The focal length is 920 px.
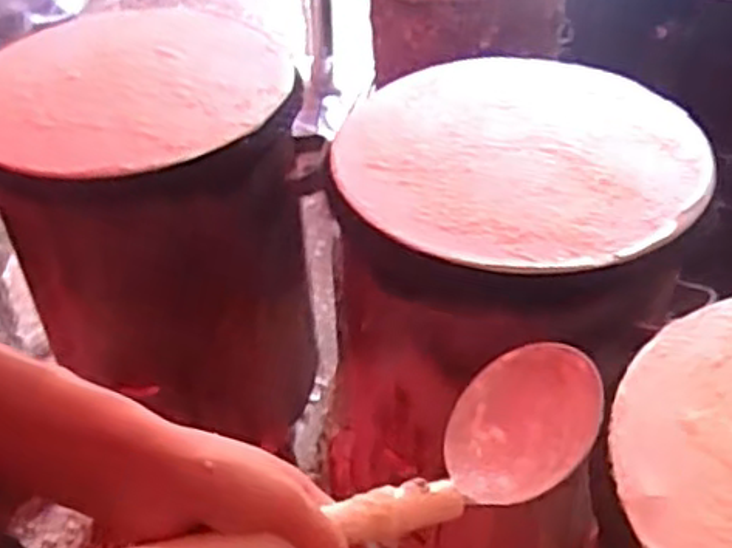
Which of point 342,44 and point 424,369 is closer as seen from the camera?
point 424,369

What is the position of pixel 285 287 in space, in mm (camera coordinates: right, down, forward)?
(-109, 18, 1244)

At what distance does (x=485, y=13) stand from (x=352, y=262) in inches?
19.01

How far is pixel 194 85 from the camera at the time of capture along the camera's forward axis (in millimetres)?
1048

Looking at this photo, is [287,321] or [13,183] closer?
[13,183]

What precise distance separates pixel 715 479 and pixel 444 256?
0.31 metres

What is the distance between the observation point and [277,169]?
3.658ft

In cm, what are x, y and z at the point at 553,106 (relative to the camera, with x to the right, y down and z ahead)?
(20.2, -18.1, 99.3)

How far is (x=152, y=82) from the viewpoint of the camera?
1.06 m

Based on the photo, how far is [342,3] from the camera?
2.32m

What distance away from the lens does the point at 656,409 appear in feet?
2.19

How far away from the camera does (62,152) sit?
957 millimetres

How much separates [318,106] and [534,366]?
6.319ft

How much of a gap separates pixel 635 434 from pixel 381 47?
0.83 m

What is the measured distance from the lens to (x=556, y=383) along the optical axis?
0.51m

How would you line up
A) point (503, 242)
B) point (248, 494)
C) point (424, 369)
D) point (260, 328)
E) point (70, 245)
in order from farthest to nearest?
point (260, 328)
point (70, 245)
point (424, 369)
point (503, 242)
point (248, 494)

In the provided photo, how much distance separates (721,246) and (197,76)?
872 mm

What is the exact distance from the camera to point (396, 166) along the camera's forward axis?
3.022 feet

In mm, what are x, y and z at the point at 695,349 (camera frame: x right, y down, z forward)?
(257, 59, 712)

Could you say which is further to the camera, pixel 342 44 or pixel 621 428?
pixel 342 44

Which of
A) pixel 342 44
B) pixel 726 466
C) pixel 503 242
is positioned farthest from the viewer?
pixel 342 44

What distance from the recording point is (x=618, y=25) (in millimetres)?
1511

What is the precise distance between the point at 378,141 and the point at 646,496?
0.49 meters
